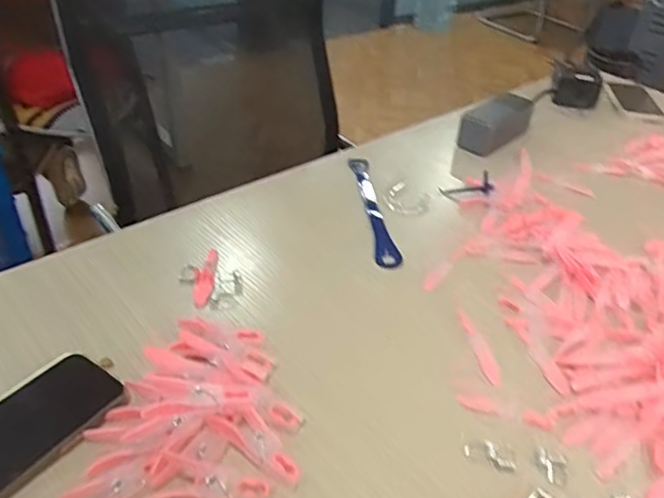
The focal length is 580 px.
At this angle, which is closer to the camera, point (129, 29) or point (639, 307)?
point (639, 307)

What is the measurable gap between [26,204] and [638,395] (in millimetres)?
1553

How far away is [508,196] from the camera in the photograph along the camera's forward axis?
688mm

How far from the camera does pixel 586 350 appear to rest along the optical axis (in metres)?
0.500

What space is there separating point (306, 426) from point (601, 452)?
0.223 m

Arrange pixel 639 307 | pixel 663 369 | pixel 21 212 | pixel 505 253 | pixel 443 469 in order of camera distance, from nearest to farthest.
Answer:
1. pixel 443 469
2. pixel 663 369
3. pixel 639 307
4. pixel 505 253
5. pixel 21 212

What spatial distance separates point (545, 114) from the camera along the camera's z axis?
88.8 cm

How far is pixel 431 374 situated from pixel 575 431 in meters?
0.118

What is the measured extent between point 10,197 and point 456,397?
1.437 m

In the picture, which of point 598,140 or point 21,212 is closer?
point 598,140

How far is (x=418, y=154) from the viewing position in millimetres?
770

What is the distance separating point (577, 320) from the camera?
1.747ft

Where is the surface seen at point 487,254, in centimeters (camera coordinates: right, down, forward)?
(16.5, 0.6, 61.0)

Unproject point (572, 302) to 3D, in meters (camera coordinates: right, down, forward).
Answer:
(0.232, 0.052, 0.551)

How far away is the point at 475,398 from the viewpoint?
18.06 inches

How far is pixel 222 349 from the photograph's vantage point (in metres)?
0.473

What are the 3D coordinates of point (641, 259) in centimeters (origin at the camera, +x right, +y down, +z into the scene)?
(32.9, 1.1, 60.5)

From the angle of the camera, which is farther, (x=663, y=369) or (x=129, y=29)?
(x=129, y=29)

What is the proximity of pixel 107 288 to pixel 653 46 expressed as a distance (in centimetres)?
258.2

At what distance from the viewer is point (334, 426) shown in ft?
1.434

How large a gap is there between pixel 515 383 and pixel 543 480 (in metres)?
0.086

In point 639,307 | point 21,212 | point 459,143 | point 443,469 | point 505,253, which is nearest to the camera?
point 443,469

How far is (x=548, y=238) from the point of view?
0.623 meters
